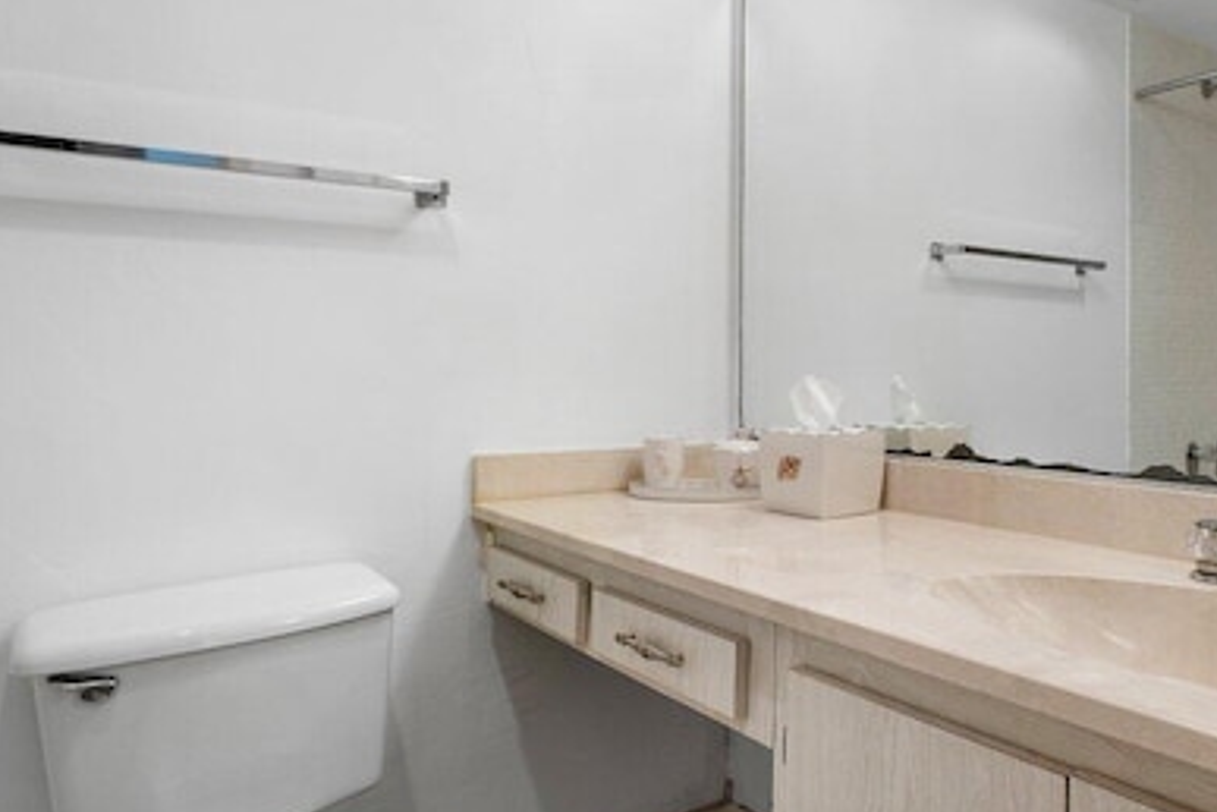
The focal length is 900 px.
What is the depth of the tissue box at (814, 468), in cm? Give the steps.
Edge pixels: (759, 473), (884, 473)
Real span: about 20.9 cm
Span in the image = 884 - 759 = 125 px
Distance from the camera = focal length * real span / span in the image = 900 * 20.9 / 125 = 150.5 cm
